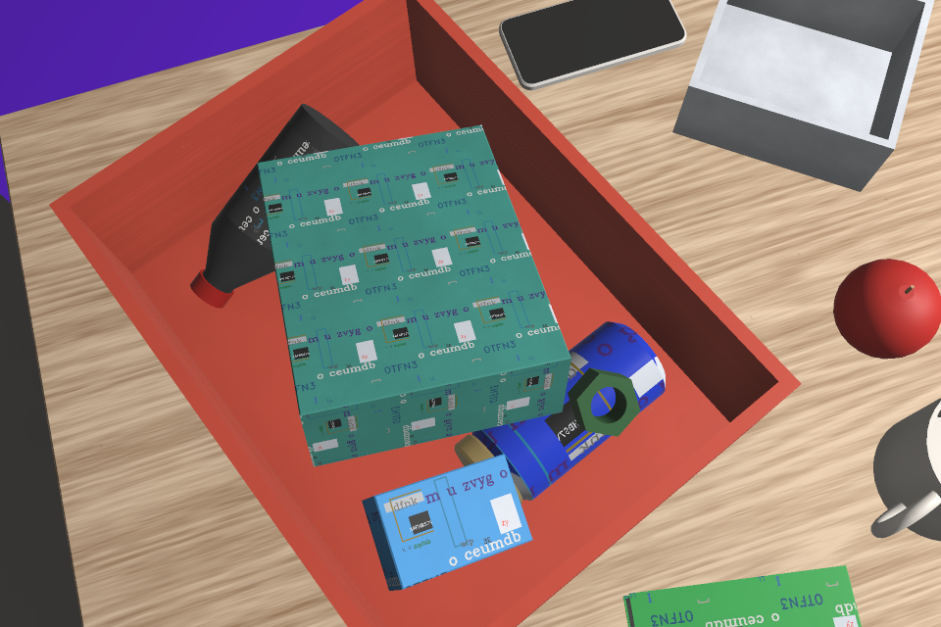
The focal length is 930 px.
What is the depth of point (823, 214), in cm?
73.9
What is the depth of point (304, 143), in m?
0.654
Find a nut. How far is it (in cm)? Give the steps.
Position in the image: (619, 409)
Edges: (581, 427), (626, 376)
Size in pixels = √((626 - 581)² + (427 - 376)²) = 68 px
True size ≈ 4.4 cm
Depth = focal length × true size / size in pixels = 930 × 4.4 / 68 = 60.2 cm
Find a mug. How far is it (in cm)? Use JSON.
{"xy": [911, 475], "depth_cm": 61.1}
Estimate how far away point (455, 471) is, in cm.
57.2
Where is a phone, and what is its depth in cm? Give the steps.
Position in the image: (587, 37)
Edges: (509, 57), (674, 8)
Size in pixels = √((674 - 509)² + (57 - 8)²) = 172 px
True size ≈ 14.9 cm
Depth = focal length × true size / size in pixels = 930 × 14.9 / 172 = 80.6 cm
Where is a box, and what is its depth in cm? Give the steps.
Position in the image: (446, 522)
Edges: (375, 546), (519, 499)
Size in pixels = √((519 - 375)² + (546 - 499)²) = 151 px
True size ≈ 9.3 cm
Depth = focal length × true size / size in pixels = 930 × 9.3 / 151 = 57.3 cm
